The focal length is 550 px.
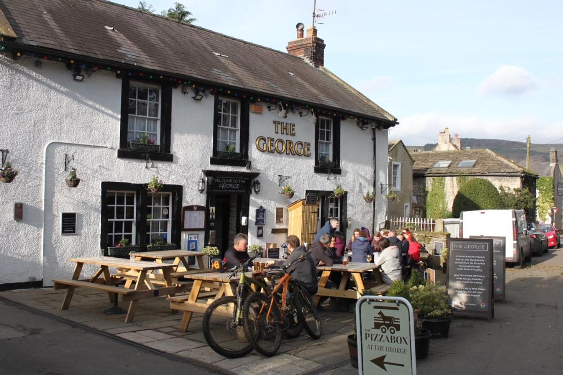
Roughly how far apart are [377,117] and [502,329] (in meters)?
11.8

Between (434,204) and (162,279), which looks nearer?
(162,279)

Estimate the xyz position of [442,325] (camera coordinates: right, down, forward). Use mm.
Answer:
(2548, 2192, 8680)

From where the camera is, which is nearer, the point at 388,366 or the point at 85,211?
the point at 388,366

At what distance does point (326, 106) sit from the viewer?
58.9 feet

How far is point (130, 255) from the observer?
1102cm

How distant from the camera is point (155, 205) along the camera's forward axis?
13758mm

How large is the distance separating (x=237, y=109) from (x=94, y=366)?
33.8ft

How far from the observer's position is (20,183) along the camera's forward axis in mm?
11297

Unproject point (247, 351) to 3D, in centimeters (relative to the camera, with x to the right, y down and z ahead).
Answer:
(-45, 217, 724)

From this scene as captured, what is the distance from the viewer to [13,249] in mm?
11164

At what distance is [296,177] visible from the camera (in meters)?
17.4

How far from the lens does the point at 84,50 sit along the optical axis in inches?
483

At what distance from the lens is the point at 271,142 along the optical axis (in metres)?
16.5

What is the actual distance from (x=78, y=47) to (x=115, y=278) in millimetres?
5346

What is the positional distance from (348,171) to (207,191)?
6611 mm

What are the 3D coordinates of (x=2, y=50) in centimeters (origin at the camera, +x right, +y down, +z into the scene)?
(-560, -276, 1099)

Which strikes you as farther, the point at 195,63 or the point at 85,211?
the point at 195,63

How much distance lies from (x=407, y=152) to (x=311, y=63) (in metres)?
8.35

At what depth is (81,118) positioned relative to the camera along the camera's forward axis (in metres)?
12.3

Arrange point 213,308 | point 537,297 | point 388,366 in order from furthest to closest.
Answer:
point 537,297 → point 213,308 → point 388,366

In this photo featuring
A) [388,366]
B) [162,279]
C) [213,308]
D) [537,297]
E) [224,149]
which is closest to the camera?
[388,366]

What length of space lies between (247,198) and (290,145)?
251 cm
